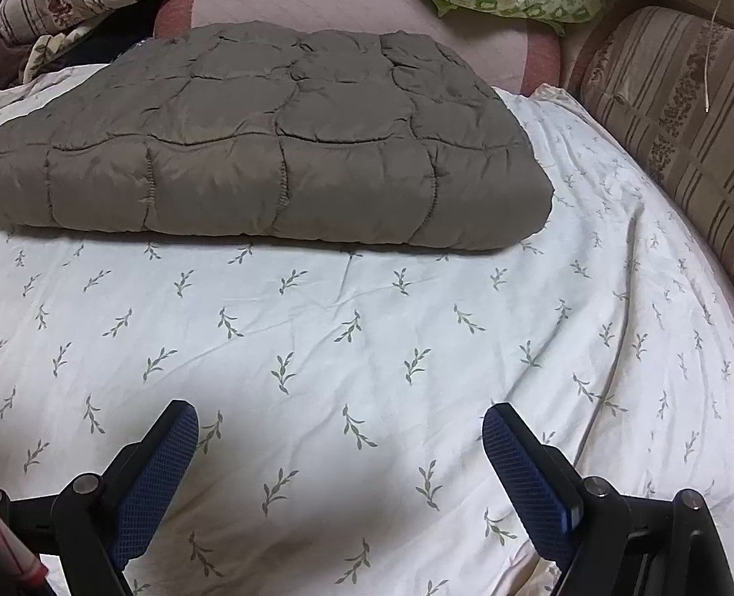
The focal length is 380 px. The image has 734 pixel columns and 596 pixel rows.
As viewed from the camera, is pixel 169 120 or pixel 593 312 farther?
pixel 593 312

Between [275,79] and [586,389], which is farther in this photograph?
[275,79]

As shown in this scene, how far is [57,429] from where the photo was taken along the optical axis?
16.4 centimetres

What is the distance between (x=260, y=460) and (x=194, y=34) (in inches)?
17.26

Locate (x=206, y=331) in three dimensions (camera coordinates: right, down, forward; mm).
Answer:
(-101, 21, 226)

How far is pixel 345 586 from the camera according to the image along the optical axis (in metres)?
0.146

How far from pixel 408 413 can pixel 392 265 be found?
0.118m

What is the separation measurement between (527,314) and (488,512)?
14.4 cm

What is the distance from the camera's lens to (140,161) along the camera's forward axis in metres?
0.219

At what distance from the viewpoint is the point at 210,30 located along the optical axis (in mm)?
334

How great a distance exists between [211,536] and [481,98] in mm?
389

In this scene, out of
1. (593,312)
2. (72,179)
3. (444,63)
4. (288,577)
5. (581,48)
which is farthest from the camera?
(581,48)

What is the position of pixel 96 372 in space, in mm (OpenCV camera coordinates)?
(-169, 47, 193)

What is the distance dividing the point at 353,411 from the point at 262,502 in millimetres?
70

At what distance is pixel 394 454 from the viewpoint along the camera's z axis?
19.0 centimetres

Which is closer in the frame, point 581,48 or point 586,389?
point 586,389

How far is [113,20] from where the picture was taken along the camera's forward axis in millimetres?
508

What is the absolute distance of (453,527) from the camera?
6.58 inches

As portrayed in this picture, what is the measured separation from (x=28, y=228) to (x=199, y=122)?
0.237 meters

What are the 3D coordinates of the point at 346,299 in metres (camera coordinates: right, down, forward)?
(-0.014, 0.001, 0.257)

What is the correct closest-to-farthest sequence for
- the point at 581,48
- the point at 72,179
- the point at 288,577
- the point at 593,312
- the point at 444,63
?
the point at 288,577 → the point at 72,179 → the point at 593,312 → the point at 444,63 → the point at 581,48

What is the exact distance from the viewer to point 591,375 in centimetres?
22.6

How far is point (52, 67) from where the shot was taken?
0.485 meters
